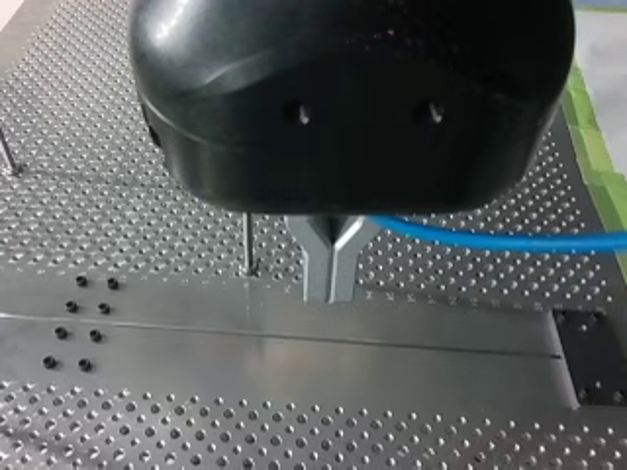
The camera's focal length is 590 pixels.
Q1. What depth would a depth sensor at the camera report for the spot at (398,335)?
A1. ~54.6 cm

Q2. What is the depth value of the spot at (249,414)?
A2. ~48.2 cm

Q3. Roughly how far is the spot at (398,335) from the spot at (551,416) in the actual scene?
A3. ~13.9 cm

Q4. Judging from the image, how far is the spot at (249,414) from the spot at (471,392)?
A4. ~18.8 cm

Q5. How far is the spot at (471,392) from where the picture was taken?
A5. ~51.0 cm

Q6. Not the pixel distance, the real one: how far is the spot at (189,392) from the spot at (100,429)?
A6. ~7.4 cm

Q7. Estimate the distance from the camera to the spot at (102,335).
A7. ~52.2 cm

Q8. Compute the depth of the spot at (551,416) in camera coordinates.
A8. ~50.1 cm

